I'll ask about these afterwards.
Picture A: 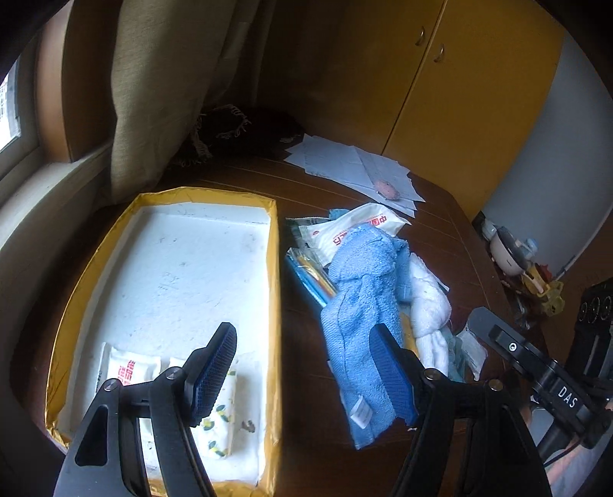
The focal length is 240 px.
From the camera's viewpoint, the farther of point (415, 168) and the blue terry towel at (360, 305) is point (415, 168).
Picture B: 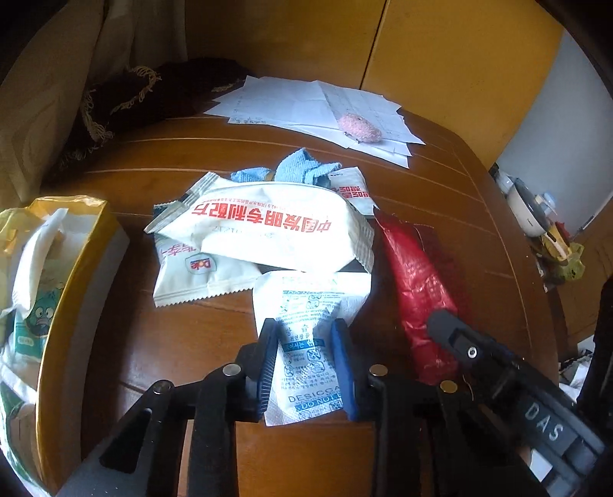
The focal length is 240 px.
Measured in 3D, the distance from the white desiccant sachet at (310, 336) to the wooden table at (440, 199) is 24.2 cm.
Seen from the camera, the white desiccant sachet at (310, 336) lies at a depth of 11.2 cm.
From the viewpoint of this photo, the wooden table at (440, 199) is 24.6 cm away.
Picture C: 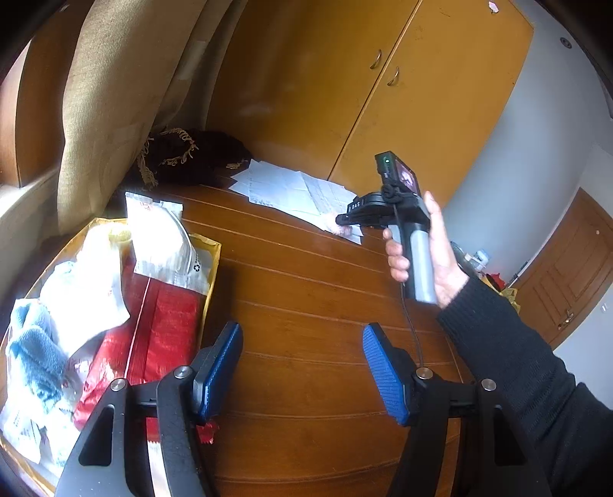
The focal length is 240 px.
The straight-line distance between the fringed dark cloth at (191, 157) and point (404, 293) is 45.5 cm.
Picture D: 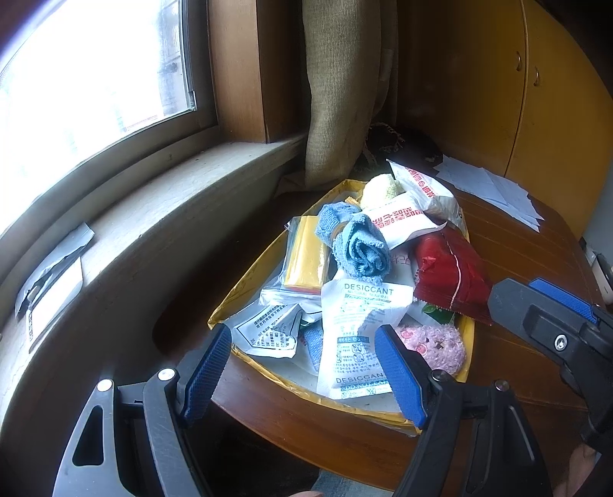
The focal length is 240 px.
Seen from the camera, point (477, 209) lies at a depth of 36.8 cm.
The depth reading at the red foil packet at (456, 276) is 13.9 cm.
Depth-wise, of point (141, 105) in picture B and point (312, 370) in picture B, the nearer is point (312, 370) in picture B.
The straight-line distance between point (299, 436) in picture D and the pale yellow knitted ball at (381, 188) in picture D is 25.5 cm.
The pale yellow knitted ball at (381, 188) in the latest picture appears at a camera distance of 24.5 cm.
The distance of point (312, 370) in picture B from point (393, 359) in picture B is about 6.6 cm.
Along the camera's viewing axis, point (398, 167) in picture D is 27.8 cm out.
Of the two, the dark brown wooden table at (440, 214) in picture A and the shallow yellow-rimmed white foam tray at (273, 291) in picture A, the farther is the dark brown wooden table.
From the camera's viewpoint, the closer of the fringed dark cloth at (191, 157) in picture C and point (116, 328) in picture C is point (116, 328) in picture C.
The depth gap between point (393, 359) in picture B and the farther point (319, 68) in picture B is 22.8 cm.
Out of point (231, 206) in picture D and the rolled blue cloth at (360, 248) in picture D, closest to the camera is the rolled blue cloth at (360, 248) in picture D.
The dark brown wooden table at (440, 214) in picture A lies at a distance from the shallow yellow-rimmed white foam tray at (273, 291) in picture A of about 50.5 cm.
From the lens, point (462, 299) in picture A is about 32.7 cm away.
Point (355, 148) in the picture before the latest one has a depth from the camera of 61.2 cm.
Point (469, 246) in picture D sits 18.6 cm from the camera.
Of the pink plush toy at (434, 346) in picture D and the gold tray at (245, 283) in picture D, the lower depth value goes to the pink plush toy.
